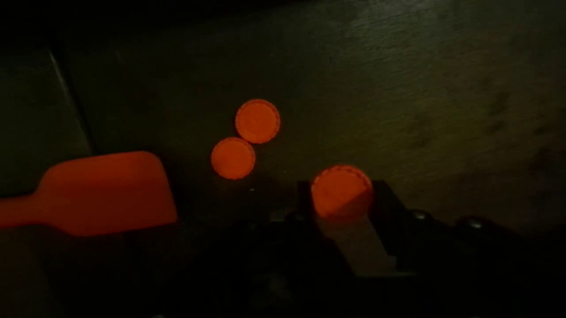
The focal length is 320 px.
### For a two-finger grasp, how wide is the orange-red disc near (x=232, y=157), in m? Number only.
0.031

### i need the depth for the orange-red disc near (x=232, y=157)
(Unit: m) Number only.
0.234

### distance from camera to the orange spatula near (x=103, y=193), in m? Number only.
0.225

